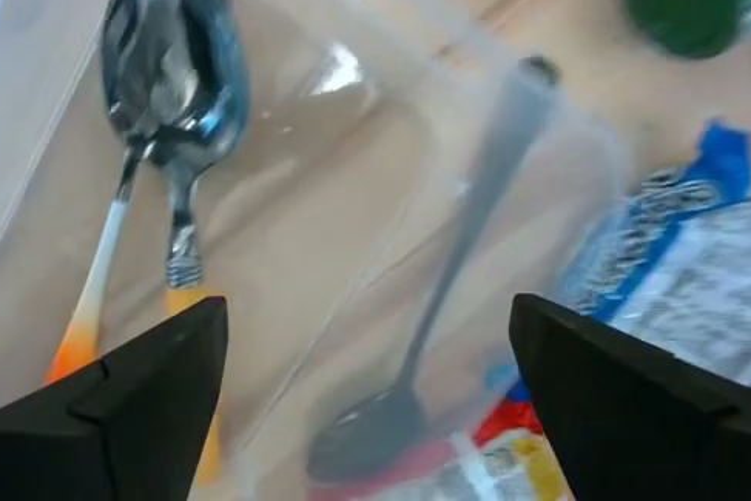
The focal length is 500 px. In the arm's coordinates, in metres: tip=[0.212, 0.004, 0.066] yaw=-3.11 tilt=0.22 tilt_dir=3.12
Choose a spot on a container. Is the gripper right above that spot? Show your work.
Container: pixel (332, 195)
Spot straight below the gripper: (307, 205)
Error right in the picture ≈ 0.010 m
Error up in the picture ≈ 0.004 m
Picture right, in the arm's axes = (cos(yaw), sin(yaw)) = (cos(-3.11), sin(-3.11)) = (-1.000, -0.032)
Picture up, in the arm's axes = (-sin(yaw), cos(yaw)) = (0.032, -1.000)
Move = error right × picture right + error up × picture up = 0.010 × (-1.000, -0.032) + 0.004 × (0.032, -1.000) = (-0.010, -0.004) m
Target = tip + move = (0.212, 0.004) + (-0.010, -0.004) = (0.202, 0.000) m
Distance to move = √((-0.010)² + (-0.004)²) = 0.011 m
Lined up (within 0.02 m)? 0.011 < 0.02, so yes
